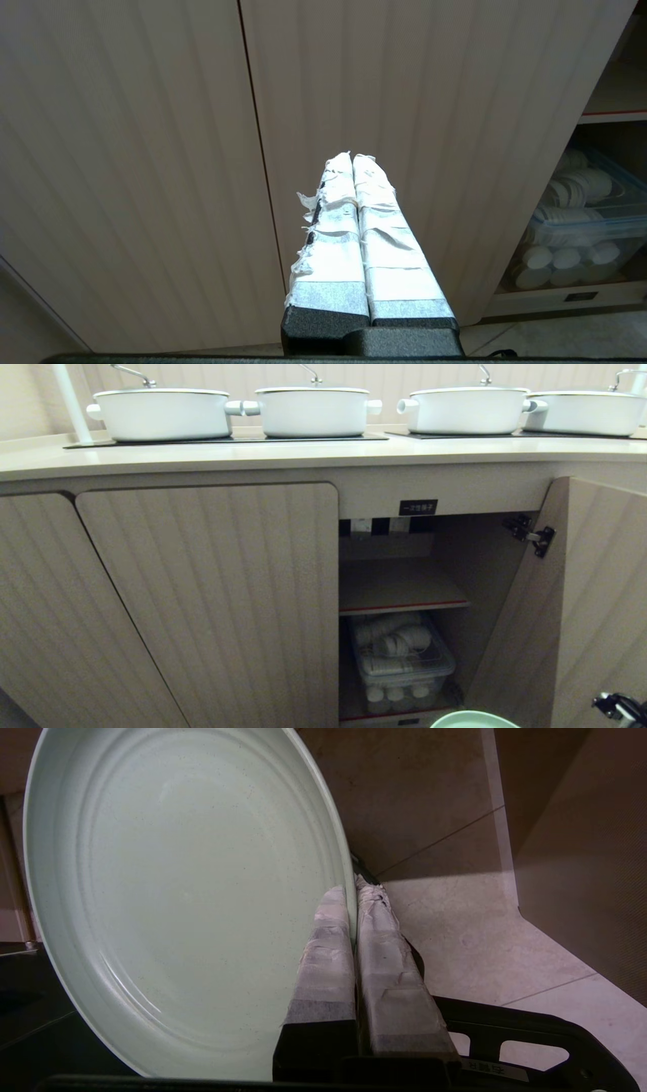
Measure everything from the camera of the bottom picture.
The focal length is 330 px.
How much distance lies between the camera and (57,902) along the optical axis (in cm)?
18.4

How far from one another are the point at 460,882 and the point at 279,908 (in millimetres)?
533

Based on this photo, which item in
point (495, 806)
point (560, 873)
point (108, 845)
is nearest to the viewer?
point (108, 845)

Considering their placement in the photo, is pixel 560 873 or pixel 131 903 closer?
pixel 131 903

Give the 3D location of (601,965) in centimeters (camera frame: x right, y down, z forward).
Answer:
(25.2, 5.0, 29.4)

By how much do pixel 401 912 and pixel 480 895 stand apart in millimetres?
147

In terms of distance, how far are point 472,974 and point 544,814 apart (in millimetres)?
364

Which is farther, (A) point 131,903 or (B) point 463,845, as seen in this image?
(B) point 463,845

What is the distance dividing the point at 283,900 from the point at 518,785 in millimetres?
429

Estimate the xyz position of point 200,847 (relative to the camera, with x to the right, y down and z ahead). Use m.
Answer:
(-0.065, -0.033, 0.171)

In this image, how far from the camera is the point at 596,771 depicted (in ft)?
0.796

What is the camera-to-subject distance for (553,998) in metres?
0.599

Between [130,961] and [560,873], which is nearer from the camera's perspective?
[130,961]

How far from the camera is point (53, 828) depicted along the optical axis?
17.4 centimetres

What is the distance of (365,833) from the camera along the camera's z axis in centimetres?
65.3

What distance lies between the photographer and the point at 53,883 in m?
0.182

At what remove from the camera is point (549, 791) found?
33.3 centimetres

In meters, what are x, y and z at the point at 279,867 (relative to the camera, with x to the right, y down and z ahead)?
(-0.022, -0.021, 0.156)

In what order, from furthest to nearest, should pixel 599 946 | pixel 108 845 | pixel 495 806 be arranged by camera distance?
pixel 495 806 > pixel 599 946 > pixel 108 845

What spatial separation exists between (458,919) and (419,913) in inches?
2.89

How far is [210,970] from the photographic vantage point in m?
0.183

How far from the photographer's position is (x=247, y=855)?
0.530 ft

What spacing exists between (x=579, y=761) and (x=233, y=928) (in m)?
0.300
